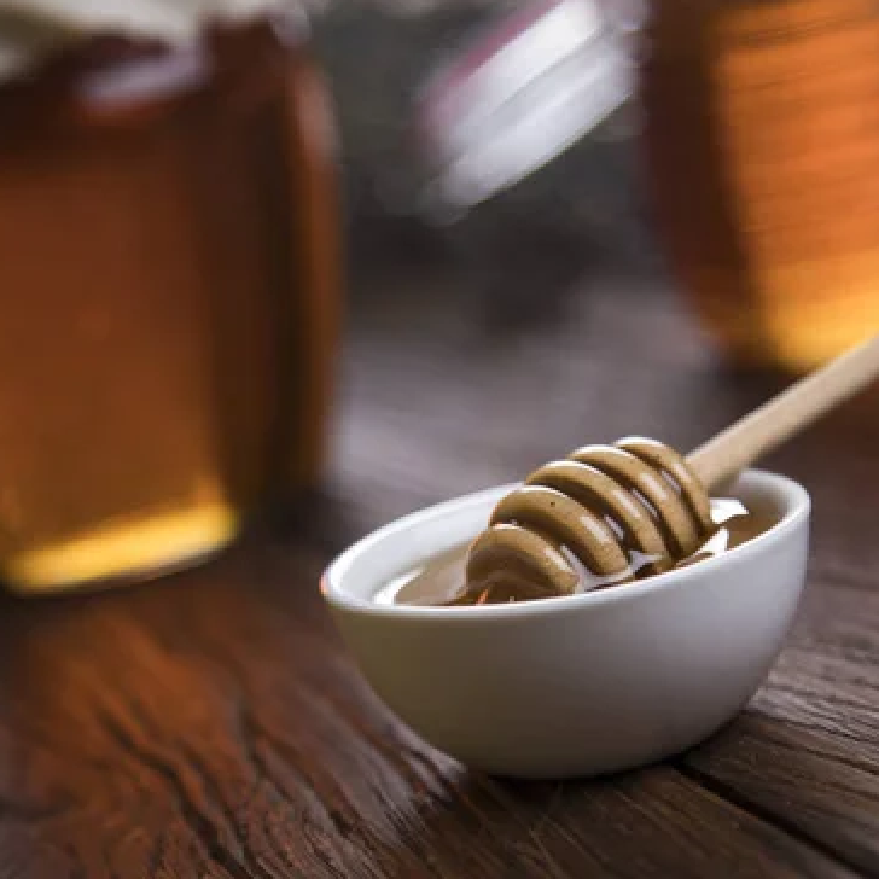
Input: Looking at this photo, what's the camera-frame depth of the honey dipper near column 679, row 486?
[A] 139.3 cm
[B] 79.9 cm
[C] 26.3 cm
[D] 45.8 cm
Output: D
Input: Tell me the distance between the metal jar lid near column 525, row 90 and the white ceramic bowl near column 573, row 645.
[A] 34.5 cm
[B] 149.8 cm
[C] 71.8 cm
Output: A
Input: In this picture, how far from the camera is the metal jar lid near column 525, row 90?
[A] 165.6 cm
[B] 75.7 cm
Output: B
